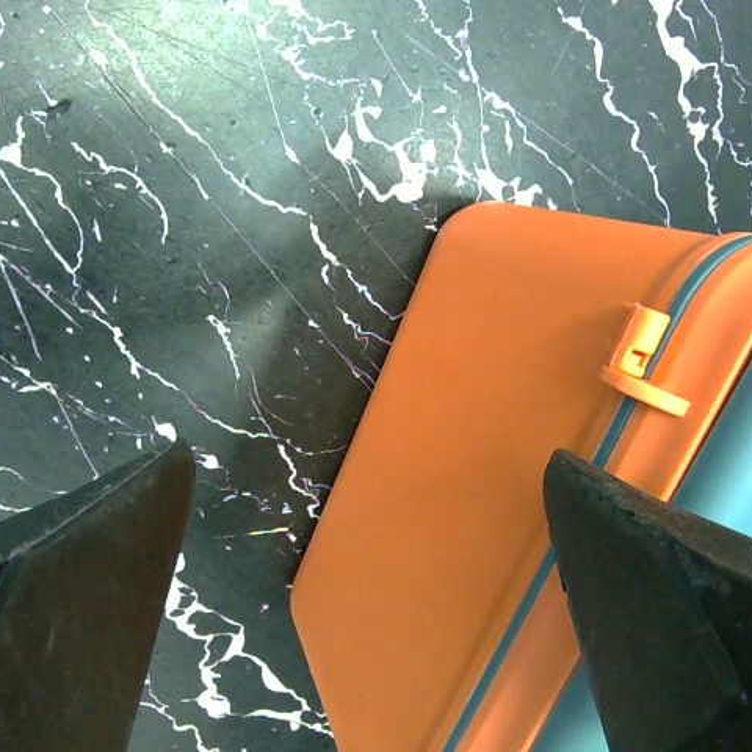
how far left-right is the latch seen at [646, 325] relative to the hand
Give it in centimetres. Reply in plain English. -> The lateral shift required before the jaws line up with the latch seen at [646, 325] is 6.5 centimetres right.
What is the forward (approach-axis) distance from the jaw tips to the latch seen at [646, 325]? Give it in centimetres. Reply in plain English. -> Counting only the direction the gripper points, the latch seen at [646, 325] is ahead of the jaw tips by 1.9 centimetres.
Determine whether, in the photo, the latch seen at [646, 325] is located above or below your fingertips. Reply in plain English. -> In the photo, the latch seen at [646, 325] is above the fingertips.
